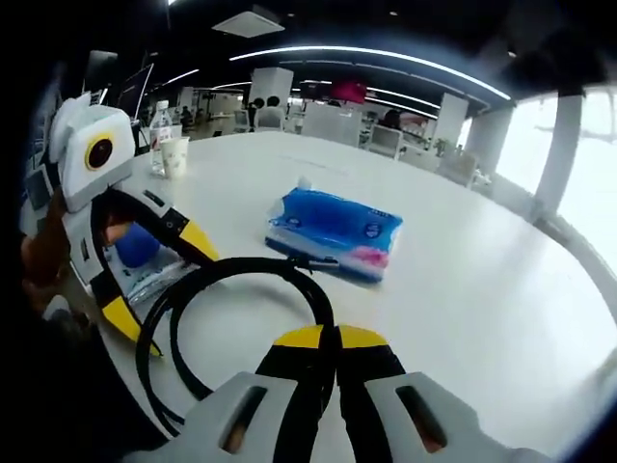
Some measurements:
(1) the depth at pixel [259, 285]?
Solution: 174 mm
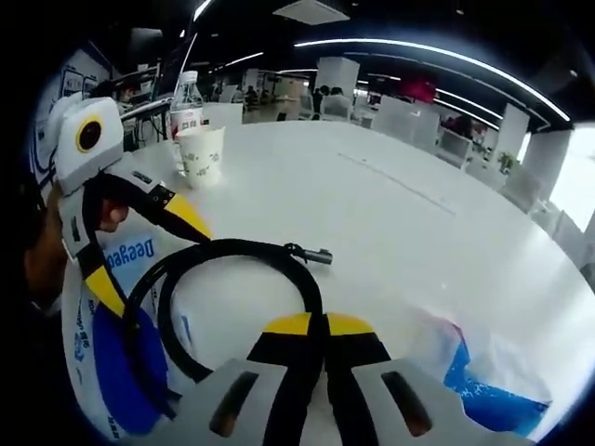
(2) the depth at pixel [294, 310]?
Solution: 134 mm
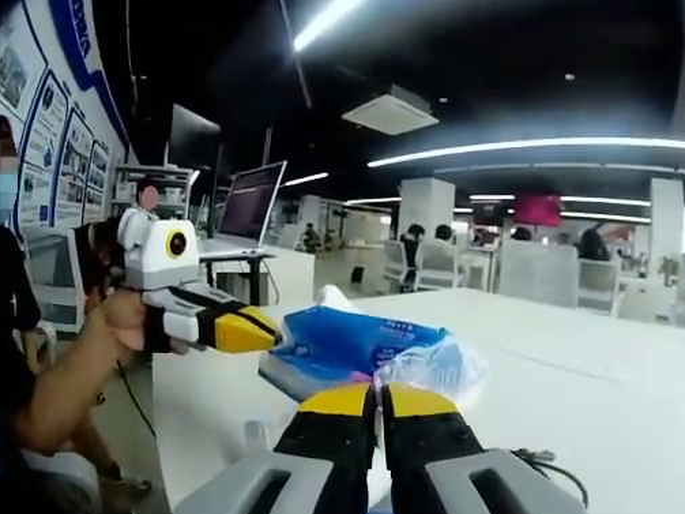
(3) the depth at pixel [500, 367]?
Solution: 420 mm
